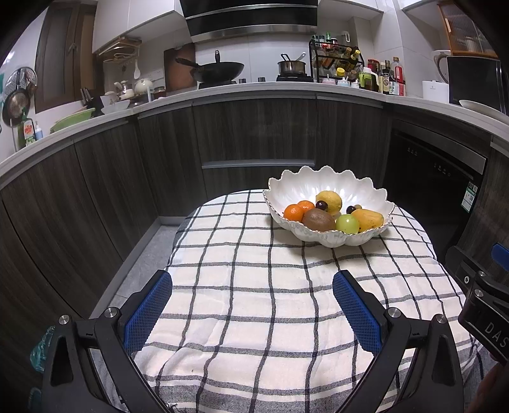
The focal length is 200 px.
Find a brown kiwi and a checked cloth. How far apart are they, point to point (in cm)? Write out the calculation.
Brown kiwi: pixel (317, 220), depth ≈ 34.0 cm
Checked cloth: pixel (251, 331), depth ≈ 22.5 cm
Difference in the image plane ≈ 18.7 cm
Depth difference = 34.0 − 22.5 = 11.5 cm
Distance = √(difference in the image plane² + depth difference²) = √(18.7² + 11.5²) = 22.0 cm
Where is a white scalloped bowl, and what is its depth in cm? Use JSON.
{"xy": [301, 185], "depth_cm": 49.5}
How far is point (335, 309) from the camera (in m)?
0.240
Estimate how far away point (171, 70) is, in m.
1.118
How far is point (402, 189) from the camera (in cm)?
70.7
